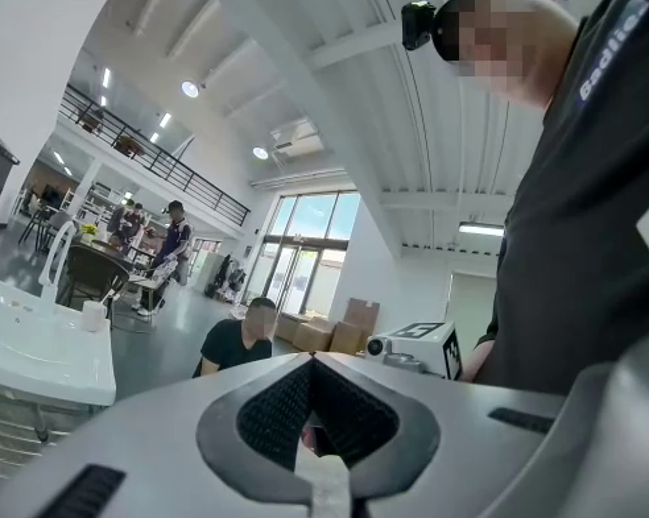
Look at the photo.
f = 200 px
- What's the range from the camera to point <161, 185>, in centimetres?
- It's roughly 425.2 cm from the lens.
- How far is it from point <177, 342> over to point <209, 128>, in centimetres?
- ~623.2 cm
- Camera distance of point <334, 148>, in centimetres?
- Around 178.6 cm.
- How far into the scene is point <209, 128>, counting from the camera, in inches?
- That's 194.8 in.
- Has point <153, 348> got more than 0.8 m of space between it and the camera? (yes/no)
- Yes.
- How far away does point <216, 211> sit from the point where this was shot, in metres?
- Roughly 5.728 m.
